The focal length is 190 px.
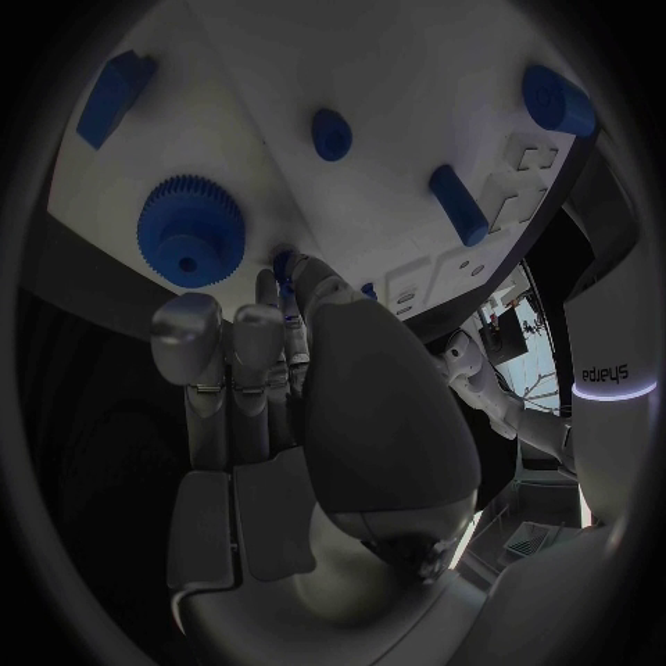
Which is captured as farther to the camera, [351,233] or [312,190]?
[351,233]

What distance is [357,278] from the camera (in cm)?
17.8

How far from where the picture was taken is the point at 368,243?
127 mm

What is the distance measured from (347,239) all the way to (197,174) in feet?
0.307

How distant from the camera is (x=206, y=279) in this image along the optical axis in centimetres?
9.3

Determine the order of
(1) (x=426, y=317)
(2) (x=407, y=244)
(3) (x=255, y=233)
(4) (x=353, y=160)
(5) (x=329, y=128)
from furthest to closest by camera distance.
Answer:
(1) (x=426, y=317) → (2) (x=407, y=244) → (3) (x=255, y=233) → (4) (x=353, y=160) → (5) (x=329, y=128)

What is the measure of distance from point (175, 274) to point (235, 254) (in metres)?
0.035

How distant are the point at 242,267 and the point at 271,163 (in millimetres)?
68

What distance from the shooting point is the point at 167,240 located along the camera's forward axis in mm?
63

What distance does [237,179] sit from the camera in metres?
0.074

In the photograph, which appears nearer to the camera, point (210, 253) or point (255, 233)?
point (210, 253)

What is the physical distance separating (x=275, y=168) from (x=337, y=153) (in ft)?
0.126

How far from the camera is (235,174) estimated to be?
0.071 m

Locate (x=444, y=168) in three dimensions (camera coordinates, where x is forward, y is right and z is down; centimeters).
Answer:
(7.6, 6.5, -7.3)

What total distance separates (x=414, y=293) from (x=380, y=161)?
17.8cm

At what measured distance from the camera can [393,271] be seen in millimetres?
181

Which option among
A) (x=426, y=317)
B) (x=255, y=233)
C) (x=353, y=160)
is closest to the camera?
(x=353, y=160)

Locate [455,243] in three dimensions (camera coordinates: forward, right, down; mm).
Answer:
(164, 136, -76)

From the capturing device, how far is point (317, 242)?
0.116 metres

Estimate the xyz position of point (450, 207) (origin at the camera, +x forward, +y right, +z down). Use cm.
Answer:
(7.7, 6.3, -5.2)

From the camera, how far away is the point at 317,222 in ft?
0.325

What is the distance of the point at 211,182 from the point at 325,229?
6.7cm

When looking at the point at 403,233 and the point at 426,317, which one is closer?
the point at 403,233
